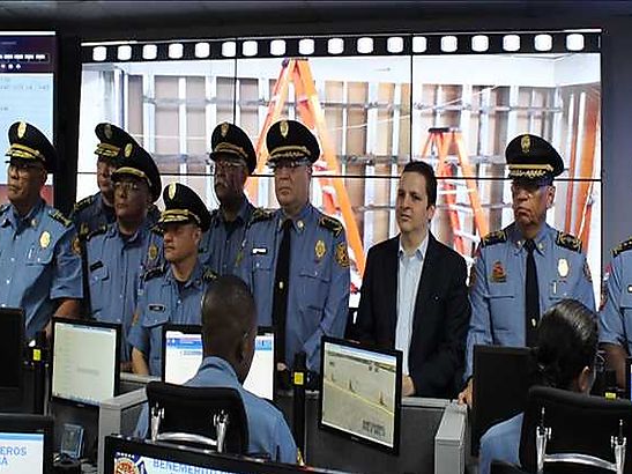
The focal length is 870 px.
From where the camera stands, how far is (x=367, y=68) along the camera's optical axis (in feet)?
15.4

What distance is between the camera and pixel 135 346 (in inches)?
118

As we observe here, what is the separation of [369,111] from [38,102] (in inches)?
76.0

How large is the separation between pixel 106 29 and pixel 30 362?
2.96m

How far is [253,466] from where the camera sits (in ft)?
3.68

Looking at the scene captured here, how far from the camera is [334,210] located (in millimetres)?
4734

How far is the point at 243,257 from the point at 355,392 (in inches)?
52.3

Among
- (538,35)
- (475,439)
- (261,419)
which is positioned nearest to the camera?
(261,419)

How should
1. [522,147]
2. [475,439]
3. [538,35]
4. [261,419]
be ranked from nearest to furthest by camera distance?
1. [261,419]
2. [475,439]
3. [522,147]
4. [538,35]

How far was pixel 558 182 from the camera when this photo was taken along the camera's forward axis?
4.47 meters

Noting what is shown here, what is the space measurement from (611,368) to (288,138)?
4.94 ft

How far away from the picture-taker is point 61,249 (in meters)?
3.44

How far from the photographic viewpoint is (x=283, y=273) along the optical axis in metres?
3.29

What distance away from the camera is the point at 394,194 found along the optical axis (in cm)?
468

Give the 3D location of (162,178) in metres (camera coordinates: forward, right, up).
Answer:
(4.98, -0.88, 0.33)

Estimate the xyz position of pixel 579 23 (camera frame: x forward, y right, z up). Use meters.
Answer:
(4.50, 1.36, 1.10)

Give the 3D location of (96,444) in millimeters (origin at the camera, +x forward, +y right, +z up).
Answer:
(2513, -635, -600)

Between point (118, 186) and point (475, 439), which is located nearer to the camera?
point (475, 439)

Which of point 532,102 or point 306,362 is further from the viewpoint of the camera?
point 532,102

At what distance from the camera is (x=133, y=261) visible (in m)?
3.44

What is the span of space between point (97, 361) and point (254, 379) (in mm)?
449

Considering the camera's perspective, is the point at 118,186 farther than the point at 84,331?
Yes

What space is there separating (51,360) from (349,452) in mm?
939
